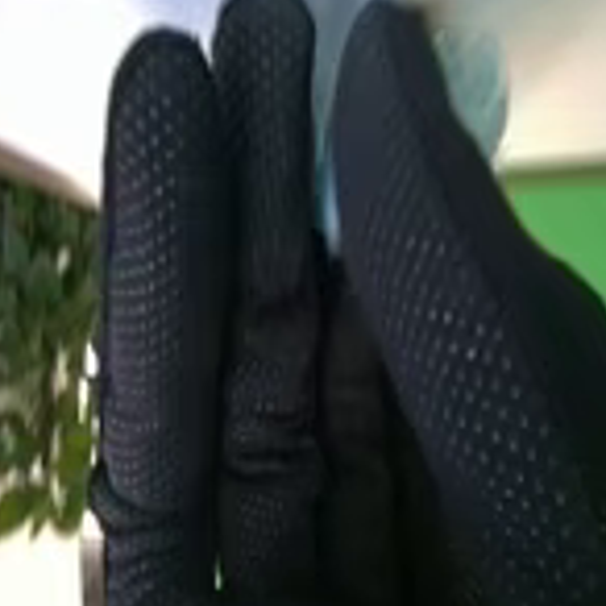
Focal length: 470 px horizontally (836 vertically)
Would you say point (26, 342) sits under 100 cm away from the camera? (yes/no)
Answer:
no
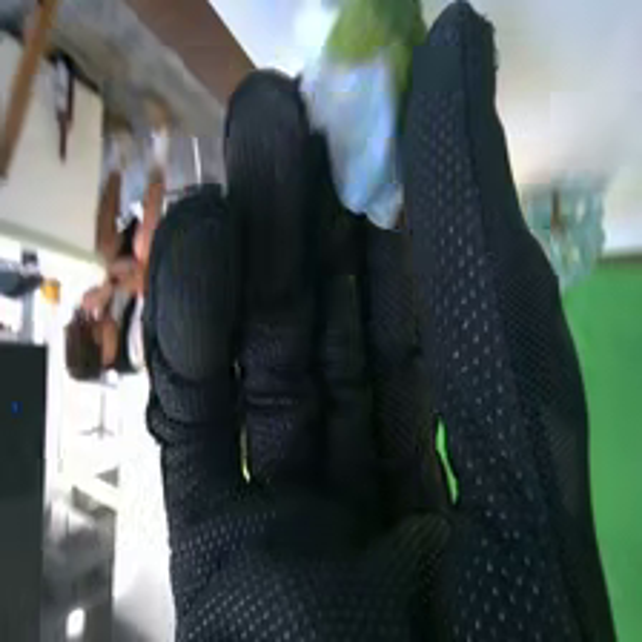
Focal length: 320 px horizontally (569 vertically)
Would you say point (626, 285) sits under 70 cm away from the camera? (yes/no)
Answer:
no
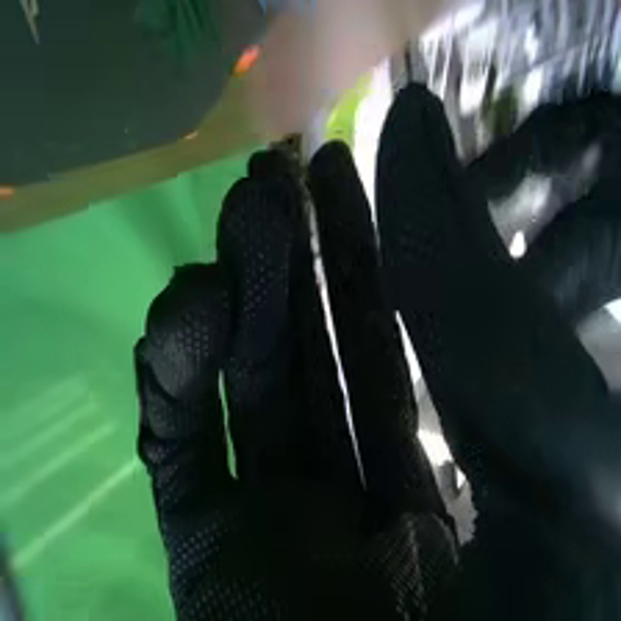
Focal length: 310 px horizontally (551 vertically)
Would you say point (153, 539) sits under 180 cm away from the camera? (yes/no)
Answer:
yes
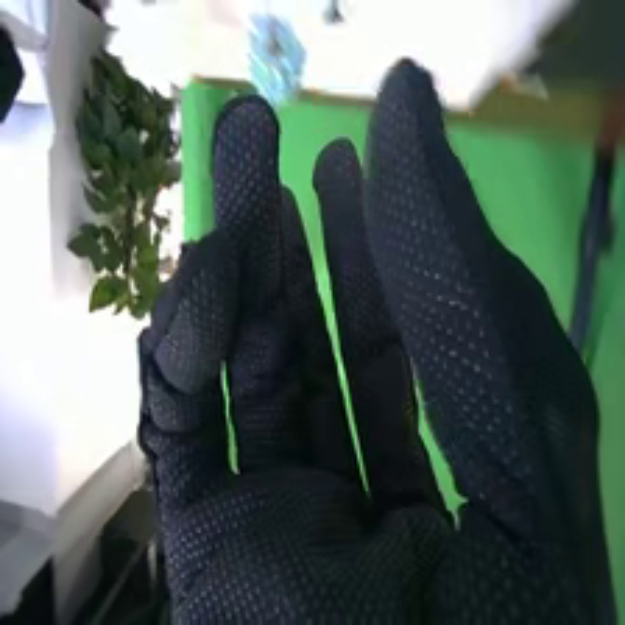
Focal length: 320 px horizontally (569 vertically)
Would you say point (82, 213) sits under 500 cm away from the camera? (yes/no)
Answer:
yes
